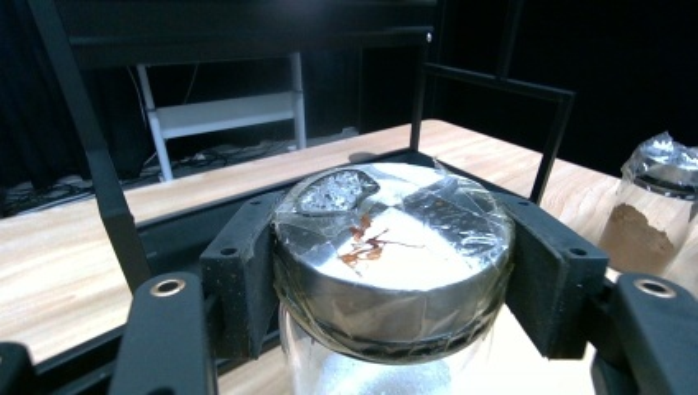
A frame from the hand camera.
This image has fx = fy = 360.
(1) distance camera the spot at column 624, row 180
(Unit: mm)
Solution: 250
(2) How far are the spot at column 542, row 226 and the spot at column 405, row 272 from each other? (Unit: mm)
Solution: 37
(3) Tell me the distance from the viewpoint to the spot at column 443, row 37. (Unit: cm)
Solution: 142.5
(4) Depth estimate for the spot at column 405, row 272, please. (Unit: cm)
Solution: 6.9
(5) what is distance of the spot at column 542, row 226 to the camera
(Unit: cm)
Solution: 8.3
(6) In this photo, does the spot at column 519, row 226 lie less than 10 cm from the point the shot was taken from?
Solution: yes
